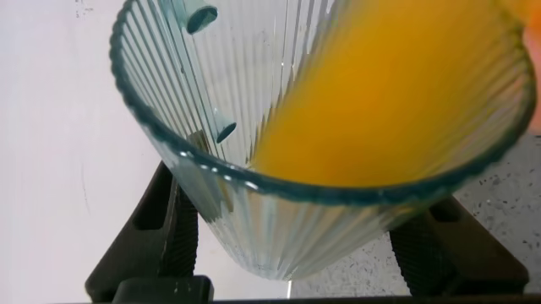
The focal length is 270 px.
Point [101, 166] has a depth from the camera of 27.4 centimetres.
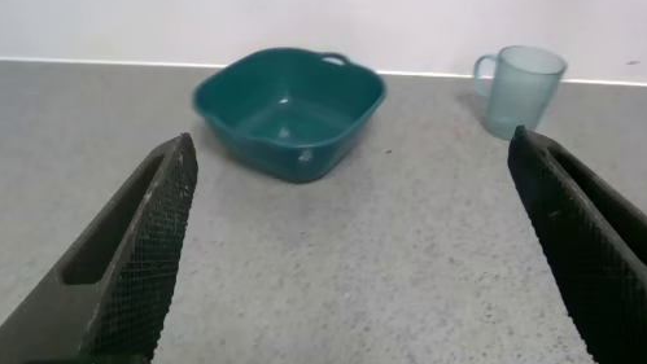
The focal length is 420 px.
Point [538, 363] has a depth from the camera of 35.4 centimetres.
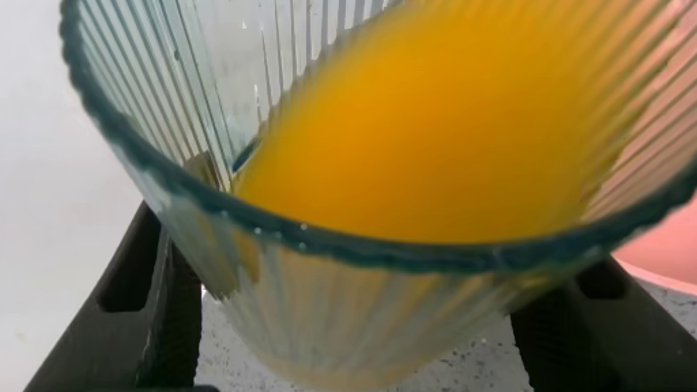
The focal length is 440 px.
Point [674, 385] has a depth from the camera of 6.6 centimetres.
